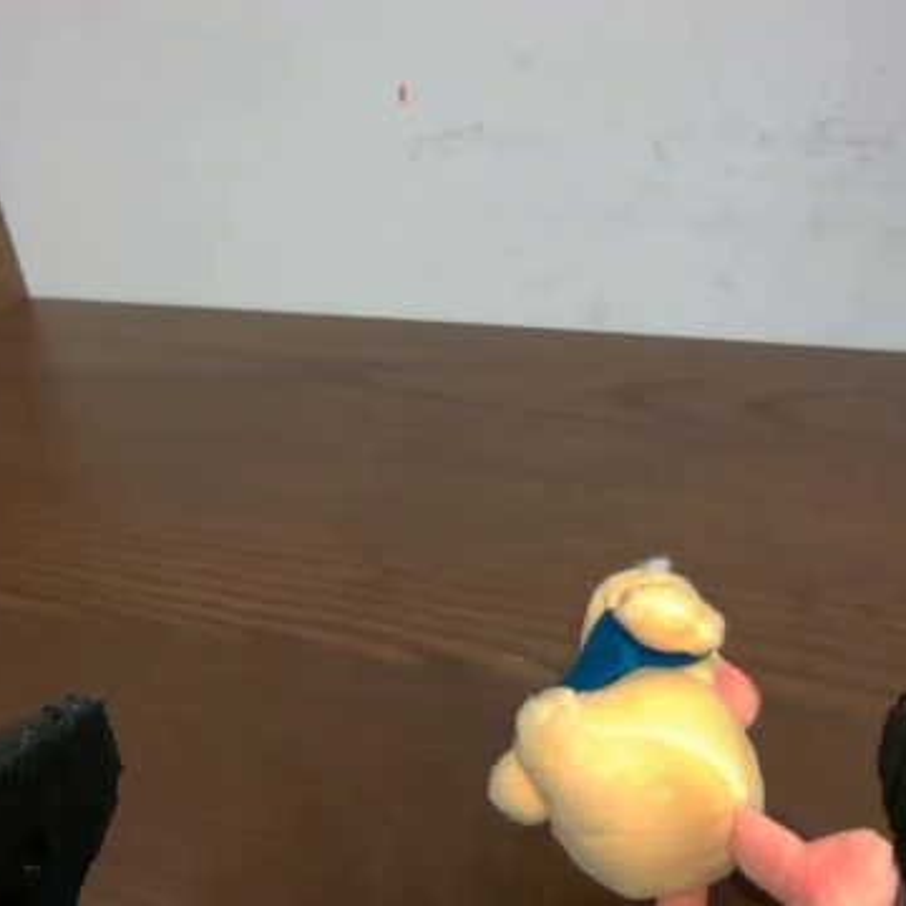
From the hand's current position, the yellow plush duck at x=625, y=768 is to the right.
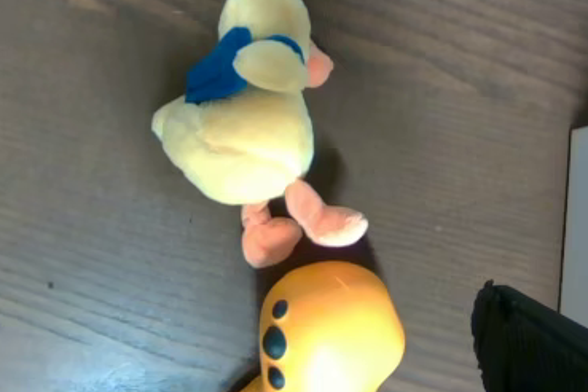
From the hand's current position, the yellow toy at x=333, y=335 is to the right.
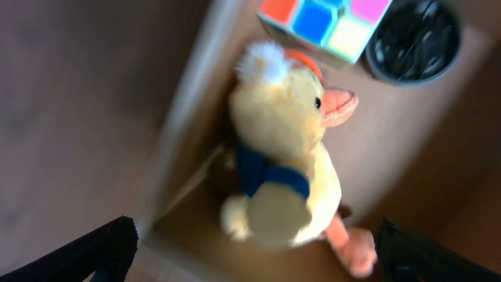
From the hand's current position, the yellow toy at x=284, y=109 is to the right.
